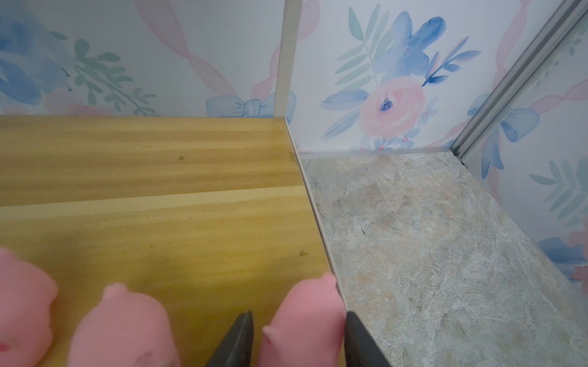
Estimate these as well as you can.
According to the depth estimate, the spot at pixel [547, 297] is 32.4 centimeters from the camera.
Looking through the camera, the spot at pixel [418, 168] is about 46.9 centimeters away.
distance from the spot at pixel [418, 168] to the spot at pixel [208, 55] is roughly 42.5 centimeters
